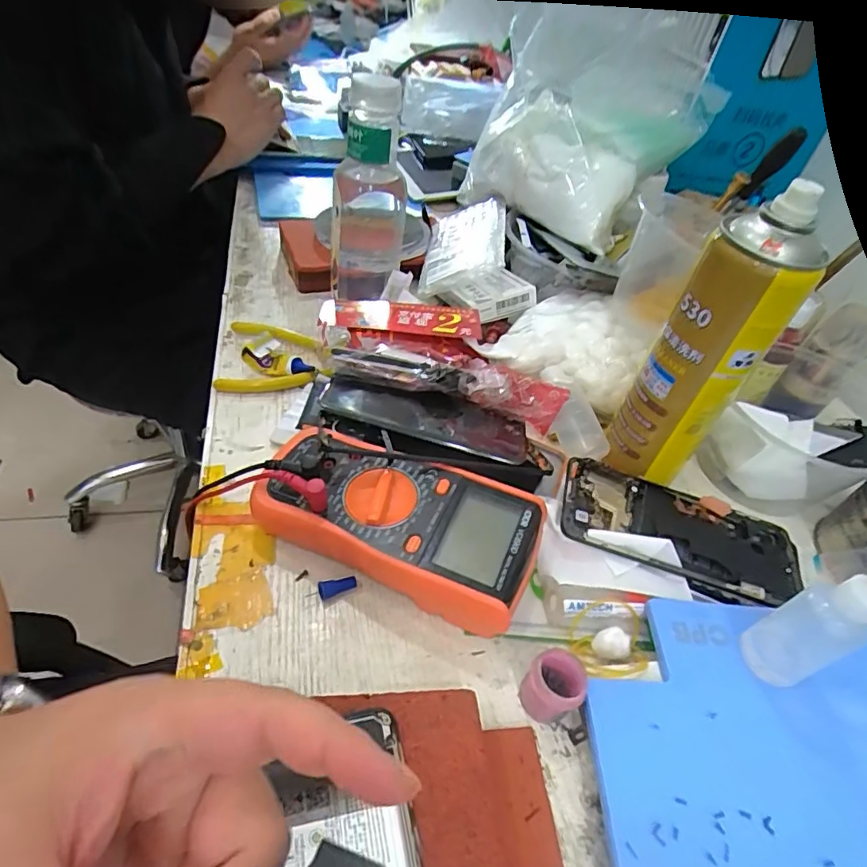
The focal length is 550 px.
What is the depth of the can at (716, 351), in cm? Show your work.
Opposite edges: (819, 184), (609, 467)
Physical span ≈ 23.3 cm
Span in the image = √((819 - 609)² + (467 - 184)²) = 352 px
Depth = focal length × physical span / span in the image = 550 × 23.3 / 352 = 36.4 cm
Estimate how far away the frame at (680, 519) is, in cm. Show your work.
Opposite edges: (561, 494), (802, 583)
Physical span ≈ 17.9 cm
Span in the image = √((802 - 561)² + (583 - 494)²) = 257 px
Depth = focal length × physical span / span in the image = 550 × 17.9 / 257 = 38.3 cm
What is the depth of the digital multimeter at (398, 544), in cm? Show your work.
Opposite edges: (272, 458), (532, 571)
Physical span ≈ 18.2 cm
Span in the image = √((532 - 272)² + (571 - 458)²) = 283 px
Depth = focal length × physical span / span in the image = 550 × 18.2 / 283 = 35.4 cm
